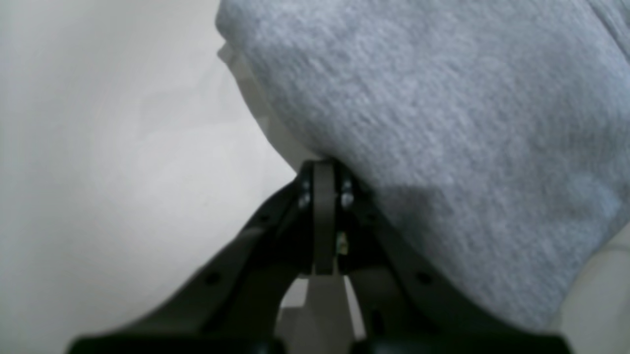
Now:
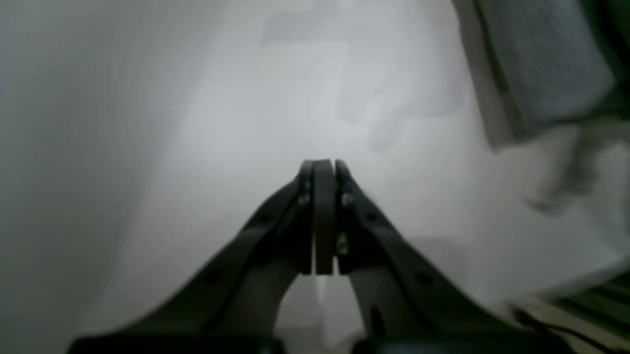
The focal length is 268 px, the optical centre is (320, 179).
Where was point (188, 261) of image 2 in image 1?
out of view
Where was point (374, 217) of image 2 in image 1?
on the gripper
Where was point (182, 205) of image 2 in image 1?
out of view
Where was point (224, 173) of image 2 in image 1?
out of view
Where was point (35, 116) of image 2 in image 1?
out of view
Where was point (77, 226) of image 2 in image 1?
out of view
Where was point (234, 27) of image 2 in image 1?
out of view
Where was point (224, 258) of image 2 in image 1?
on the gripper
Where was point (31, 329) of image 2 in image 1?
out of view
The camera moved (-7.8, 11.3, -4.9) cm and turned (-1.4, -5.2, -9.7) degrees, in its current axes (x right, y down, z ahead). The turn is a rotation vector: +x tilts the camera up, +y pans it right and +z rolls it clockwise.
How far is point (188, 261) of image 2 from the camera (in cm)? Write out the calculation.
In image 1: out of view, so can't triangulate
Depth ≈ 16.6 cm
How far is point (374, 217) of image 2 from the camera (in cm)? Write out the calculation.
In image 1: it moves with the camera, so can't triangulate
Depth ≈ 8.5 cm
